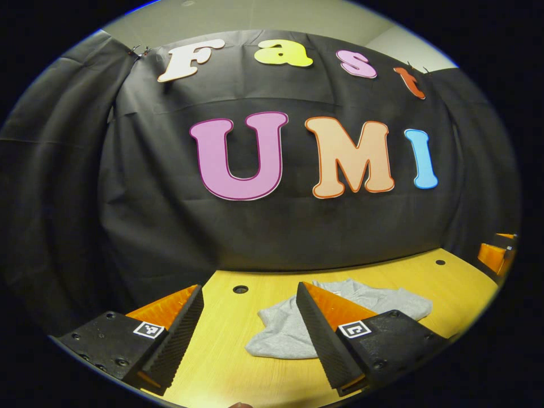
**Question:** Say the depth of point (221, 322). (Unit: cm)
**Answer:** It's roughly 38.6 cm from the lens.

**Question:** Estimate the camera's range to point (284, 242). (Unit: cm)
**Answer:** Around 56.7 cm.

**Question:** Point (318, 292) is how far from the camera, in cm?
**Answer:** Maybe 11.1 cm.

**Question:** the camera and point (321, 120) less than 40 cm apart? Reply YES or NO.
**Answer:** NO.

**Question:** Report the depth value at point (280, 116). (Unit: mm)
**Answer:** The depth is 452 mm.

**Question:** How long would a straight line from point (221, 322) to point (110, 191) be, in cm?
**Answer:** 61.5 cm

